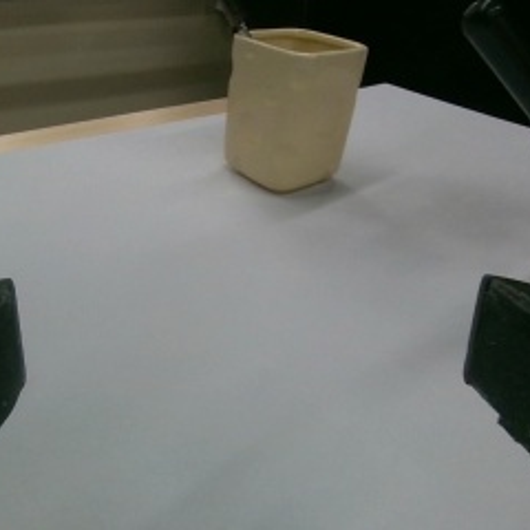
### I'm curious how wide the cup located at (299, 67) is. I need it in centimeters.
Roughly 9.9 cm.

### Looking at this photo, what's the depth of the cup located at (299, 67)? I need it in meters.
Roughly 0.327 m.

